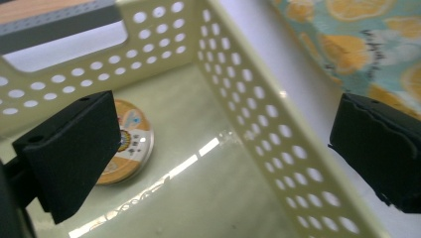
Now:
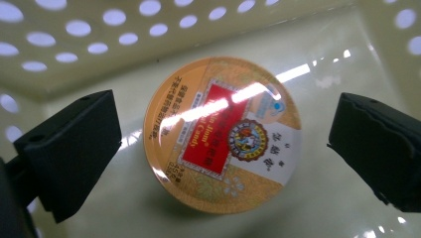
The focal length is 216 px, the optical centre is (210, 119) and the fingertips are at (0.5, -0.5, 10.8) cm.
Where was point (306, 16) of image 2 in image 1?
[164, 71]
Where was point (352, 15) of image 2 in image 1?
[193, 67]
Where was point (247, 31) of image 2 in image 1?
[130, 83]
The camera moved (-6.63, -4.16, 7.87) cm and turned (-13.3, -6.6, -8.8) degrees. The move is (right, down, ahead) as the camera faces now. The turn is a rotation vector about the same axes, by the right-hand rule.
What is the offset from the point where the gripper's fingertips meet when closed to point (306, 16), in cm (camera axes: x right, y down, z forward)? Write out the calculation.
Same point in image 1: (164, 71)
Lens distortion: small
Without the rotation = (164, 71) rotated by (13.3, 6.6, 8.8) degrees = (199, 11)
Disparity in x = 199 − 306 = -107 px
Pixels from centre = 199 − 210 = -11 px
Depth = (focal length × move right − pixels from centre × move ahead) ÷ disparity = (216 × (-6.63) − (-11) × 7.87) ÷ (-107) = (-1432.08 − (-86.57)) ÷ (-107) = -1345.51 ÷ (-107) = 12.6 cm
Right of the camera = (x − centre x) × depth ÷ focal length = (306 − 210) × 12.6 ÷ 216 = 5.6 cm
Down from the camera = (y − centre y) × depth ÷ focal length = (16 − 119) × 12.6 ÷ 216 = -6.0 cm
From the fingertips = (right, down, depth) − fingertips = (5.6, -6.0, 12.6) − (0.5, -0.5, 10.8) = (5.1, -5.5, 1.8) cm
Is that point where the fingertips would close? no
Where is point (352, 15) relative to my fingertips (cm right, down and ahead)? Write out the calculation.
Same point in image 1: (193, 67)
Lens distortion: small
Without the rotation = (193, 67) rotated by (13.3, 6.6, 8.8) degrees = (231, 10)
Disparity in x = 231 − 352 = -121 px
Pixels from centre = 231 − 210 = 21 px
Depth = (focal length × move right − pixels from centre × move ahead) ÷ disparity = (216 × (-6.63) − 21 × 7.87) ÷ (-121) = (-1432.08 − 165.27) ÷ (-121) = -1597.35 ÷ (-121) = 13.2 cm
Right of the camera = (x − centre x) × depth ÷ focal length = (352 − 210) × 13.2 ÷ 216 = 8.7 cm
Down from the camera = (y − centre y) × depth ÷ focal length = (15 − 119) × 13.2 ÷ 216 = -6.4 cm
From the fingertips = (right, down, depth) − fingertips = (8.7, -6.4, 13.2) − (0.5, -0.5, 10.8) = (8.2, -5.9, 2.4) cm
Is that point where the fingertips would close? no
